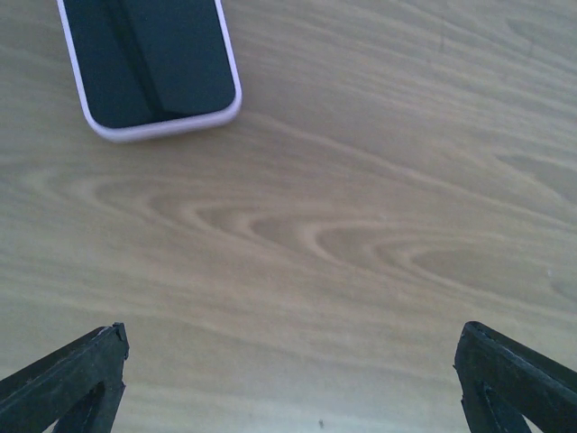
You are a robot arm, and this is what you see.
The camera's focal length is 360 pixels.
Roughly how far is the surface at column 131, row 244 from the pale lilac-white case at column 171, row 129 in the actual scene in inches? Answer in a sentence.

The distance from the surface at column 131, row 244 to the pale lilac-white case at column 171, row 129 is 2.4 inches.

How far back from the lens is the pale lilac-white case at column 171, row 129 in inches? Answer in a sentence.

The pale lilac-white case at column 171, row 129 is at a depth of 6.8 inches.

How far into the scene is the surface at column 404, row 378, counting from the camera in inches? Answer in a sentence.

The distance between the lens and the surface at column 404, row 378 is 7.7 inches.

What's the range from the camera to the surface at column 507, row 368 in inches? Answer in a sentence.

The depth of the surface at column 507, row 368 is 2.9 inches.

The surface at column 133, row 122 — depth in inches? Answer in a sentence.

The z-distance from the camera to the surface at column 133, row 122 is 6.6 inches.

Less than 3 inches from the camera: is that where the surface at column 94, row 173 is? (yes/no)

no

